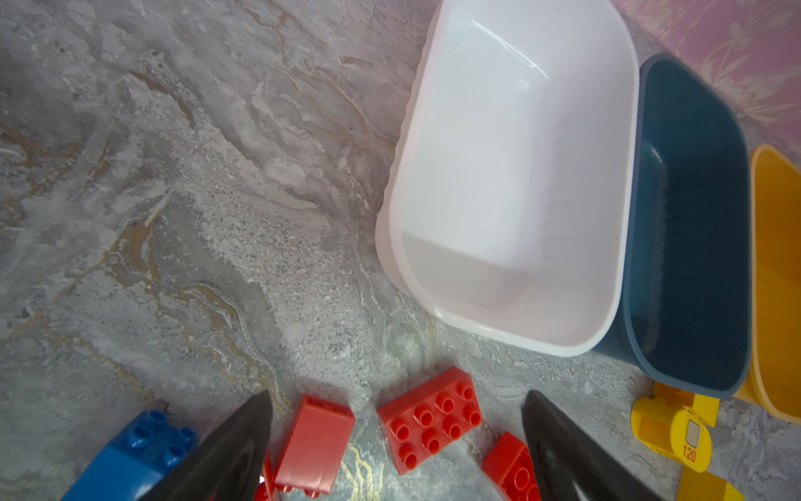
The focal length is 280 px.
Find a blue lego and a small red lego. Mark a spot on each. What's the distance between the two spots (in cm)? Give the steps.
Blue lego: pixel (148, 447), depth ≈ 12.3 cm
Small red lego: pixel (426, 418), depth ≈ 17.5 cm
Offset in the image plane ≈ 12.9 cm
Depth offset = 17.5 − 12.3 = 5.2 cm
Straight-line distance = √(offset in the image plane² + depth offset²) = √(12.9² + 5.2²) = 13.9 cm
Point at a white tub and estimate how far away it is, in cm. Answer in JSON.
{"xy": [502, 225], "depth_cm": 23.1}
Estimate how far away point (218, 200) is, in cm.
16.3
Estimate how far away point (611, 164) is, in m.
0.20
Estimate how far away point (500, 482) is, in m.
0.18
